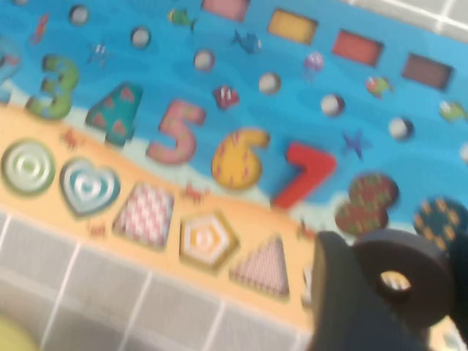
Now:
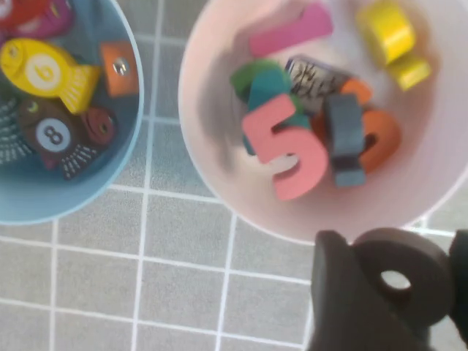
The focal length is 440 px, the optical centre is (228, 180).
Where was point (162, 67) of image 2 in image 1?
out of view
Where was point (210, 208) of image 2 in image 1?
out of view
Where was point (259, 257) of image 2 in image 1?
out of view
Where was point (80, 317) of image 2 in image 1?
out of view
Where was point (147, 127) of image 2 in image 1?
out of view
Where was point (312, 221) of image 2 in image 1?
out of view
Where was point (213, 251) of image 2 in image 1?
out of view
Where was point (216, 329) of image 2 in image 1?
out of view
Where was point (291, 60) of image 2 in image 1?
out of view
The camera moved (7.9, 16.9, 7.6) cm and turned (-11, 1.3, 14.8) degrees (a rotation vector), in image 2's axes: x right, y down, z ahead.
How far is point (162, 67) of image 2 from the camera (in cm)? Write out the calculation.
Same point in image 1: out of view, so can't triangulate
Estimated depth: about 21.4 cm
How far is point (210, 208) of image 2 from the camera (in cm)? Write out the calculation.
Same point in image 1: out of view, so can't triangulate
Estimated depth: about 23.2 cm
